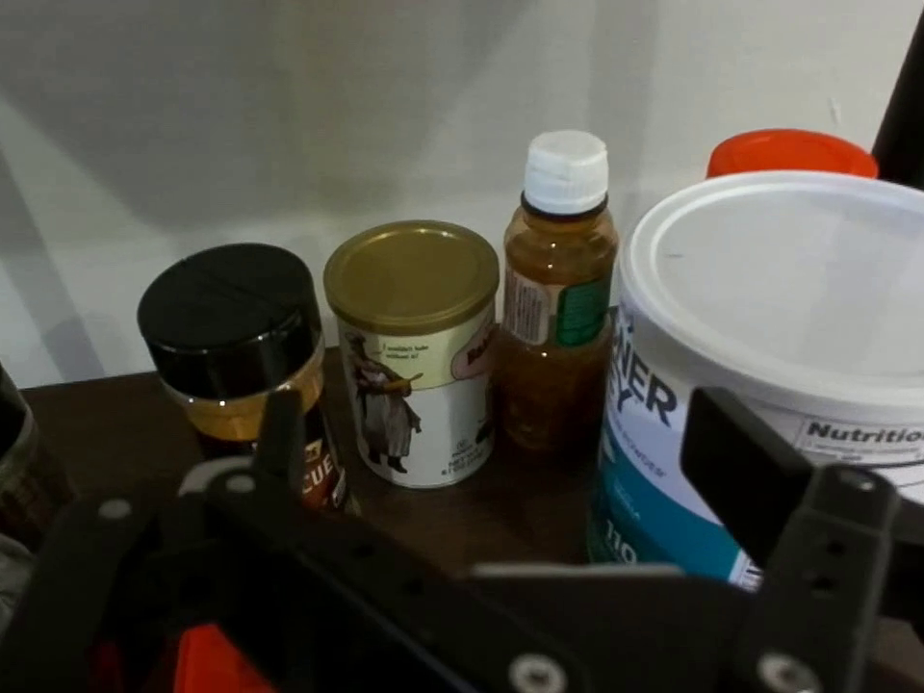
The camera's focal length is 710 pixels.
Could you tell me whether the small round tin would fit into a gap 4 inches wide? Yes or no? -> Yes
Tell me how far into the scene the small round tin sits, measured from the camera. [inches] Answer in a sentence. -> Seen from the camera, the small round tin lies at a depth of 10.6 inches.
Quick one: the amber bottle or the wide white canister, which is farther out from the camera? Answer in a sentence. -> As for the wide white canister and the amber bottle, the farther away is the amber bottle.
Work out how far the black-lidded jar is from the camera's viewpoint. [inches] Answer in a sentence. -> The depth at the black-lidded jar is 8.2 inches.
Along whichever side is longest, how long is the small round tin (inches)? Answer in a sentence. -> Along its longest axis, the small round tin measures 4.7 inches.
